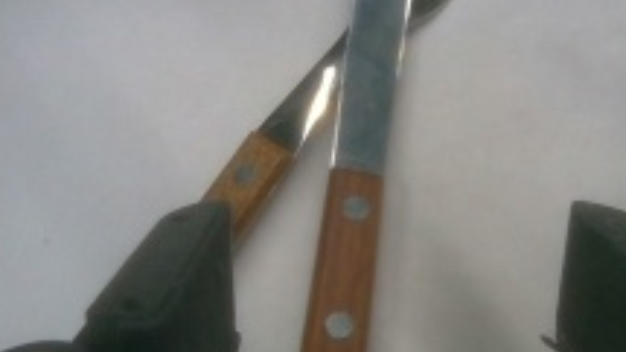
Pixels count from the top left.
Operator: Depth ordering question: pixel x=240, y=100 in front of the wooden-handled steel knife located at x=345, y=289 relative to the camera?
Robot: No.
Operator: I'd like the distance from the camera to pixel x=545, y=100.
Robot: 16 centimeters.
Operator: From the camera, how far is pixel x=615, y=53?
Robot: 16 centimeters.
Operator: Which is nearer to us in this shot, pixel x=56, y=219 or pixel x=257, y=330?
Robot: Pixel x=257, y=330.
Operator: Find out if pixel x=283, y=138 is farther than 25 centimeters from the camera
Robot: No.
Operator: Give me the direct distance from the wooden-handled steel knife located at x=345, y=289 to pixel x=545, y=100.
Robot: 7 centimeters.
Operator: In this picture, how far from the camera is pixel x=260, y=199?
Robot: 15 centimeters.
